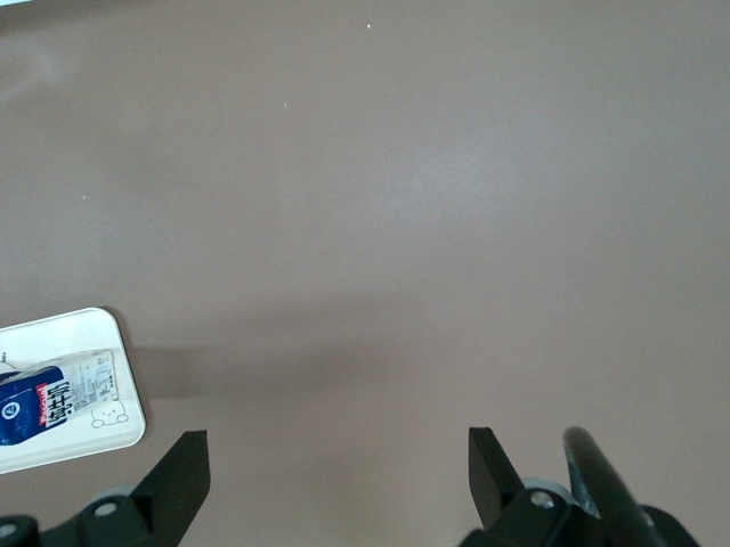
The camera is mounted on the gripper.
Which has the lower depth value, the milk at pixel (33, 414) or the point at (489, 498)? The point at (489, 498).
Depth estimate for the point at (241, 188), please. About 0.630 m.
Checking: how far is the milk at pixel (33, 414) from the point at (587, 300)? About 0.714 m.
